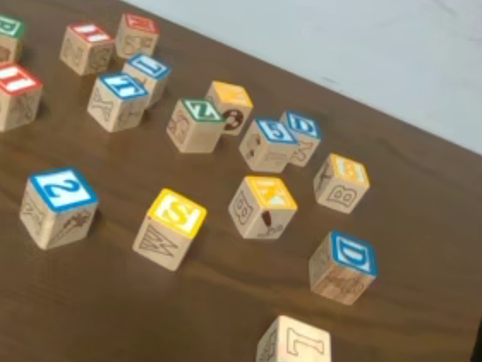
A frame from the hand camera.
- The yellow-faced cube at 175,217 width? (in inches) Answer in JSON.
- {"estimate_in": 1.1}
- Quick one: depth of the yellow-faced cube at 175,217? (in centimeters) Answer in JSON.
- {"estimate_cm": 31.9}
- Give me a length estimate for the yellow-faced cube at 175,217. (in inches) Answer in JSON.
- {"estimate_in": 1.6}
